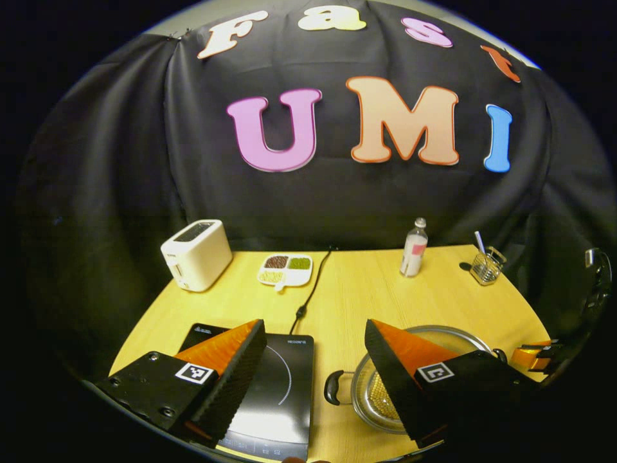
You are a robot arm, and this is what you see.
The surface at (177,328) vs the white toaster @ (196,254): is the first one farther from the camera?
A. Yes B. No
B
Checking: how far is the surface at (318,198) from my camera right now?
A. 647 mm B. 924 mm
A
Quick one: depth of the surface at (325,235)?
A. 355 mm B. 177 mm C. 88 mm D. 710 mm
D
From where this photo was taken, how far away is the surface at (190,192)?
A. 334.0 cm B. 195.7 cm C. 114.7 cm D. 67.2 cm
D
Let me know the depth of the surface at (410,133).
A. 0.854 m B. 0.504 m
B
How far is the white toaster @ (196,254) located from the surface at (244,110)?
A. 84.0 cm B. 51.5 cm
B
